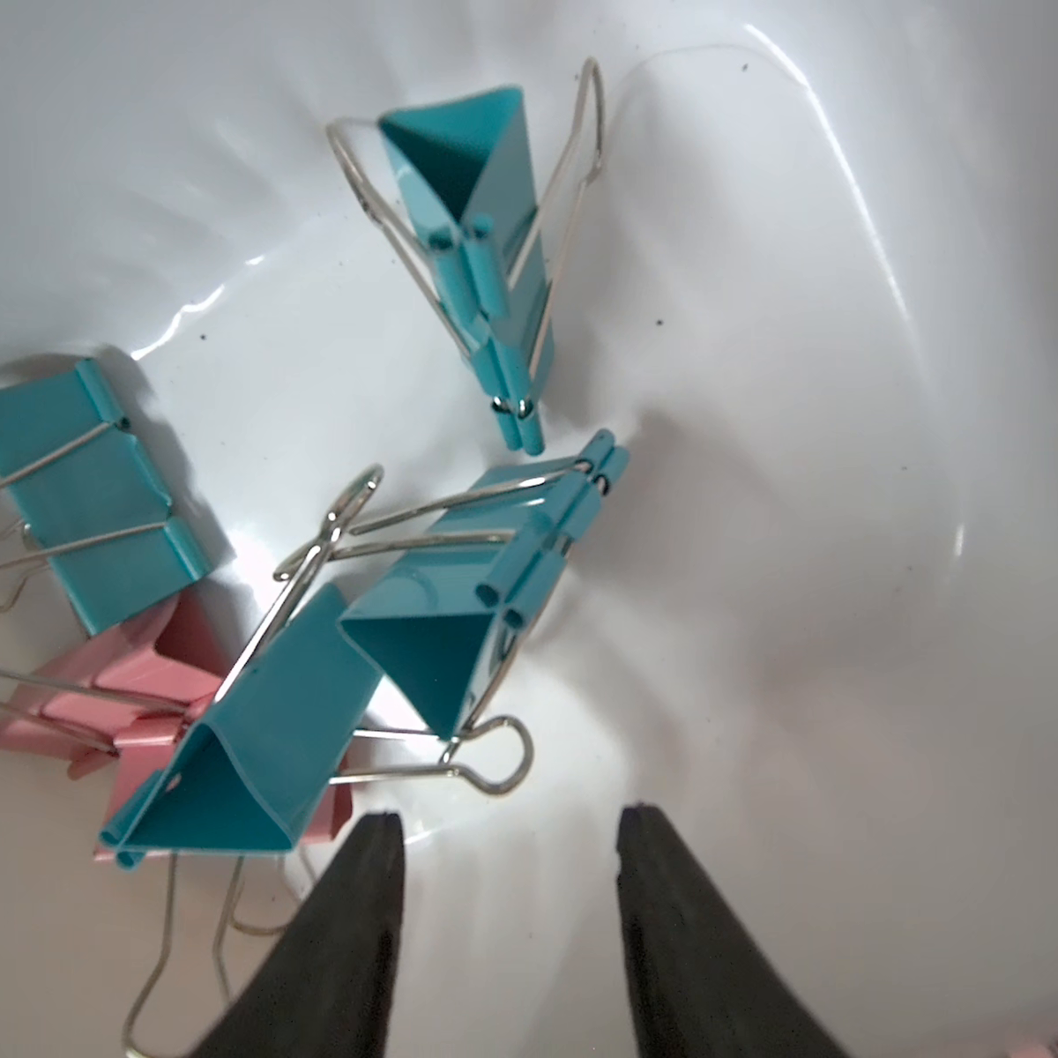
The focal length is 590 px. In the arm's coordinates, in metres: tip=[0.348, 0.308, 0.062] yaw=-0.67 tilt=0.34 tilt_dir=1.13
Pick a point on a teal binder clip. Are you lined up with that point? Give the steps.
Teal binder clip: at (100, 526)
Going straight down, the gripper lands at: (521, 718)
Offset right in the picture: about -0.090 m
Offset up in the picture: about 0.043 m
Picture right, in the arm's axes = (cos(yaw), sin(yaw)) = (cos(-0.67), sin(-0.67)) = (0.784, -0.621)
Picture up, in the arm's axes = (-sin(yaw), cos(yaw)) = (0.621, 0.784)
Move = offset right * picture right + offset up * picture up = -0.090 * (0.784, -0.621) + 0.043 * (0.621, 0.784) = (-0.044, 0.090) m
Target = tip + move = (0.348, 0.308) + (-0.044, 0.090) = (0.304, 0.398) m
Length of the move = sqrt((-0.044)^2 + 0.090^2) = 0.100 m
Lined up (within 0.02 m)? 0.100 >= 0.02, so no
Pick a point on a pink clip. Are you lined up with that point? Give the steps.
Pink clip: at (153, 655)
Going straight down, the gripper lands at: (521, 718)
Offset right in the picture: about -0.078 m
Offset up in the picture: about 0.019 m
Picture right, in the arm's axes = (cos(yaw), sin(yaw)) = (cos(-0.67), sin(-0.67)) = (0.784, -0.621)
Picture up, in the arm's axes = (-sin(yaw), cos(yaw)) = (0.621, 0.784)
Move = offset right * picture right + offset up * picture up = -0.078 * (0.784, -0.621) + 0.019 * (0.621, 0.784) = (-0.049, 0.063) m
Target = tip + move = (0.348, 0.308) + (-0.049, 0.063) = (0.299, 0.371) m
Length of the move = sqrt((-0.049)^2 + 0.063^2) = 0.080 m
Lined up (within 0.02 m)? 0.080 >= 0.02, so no
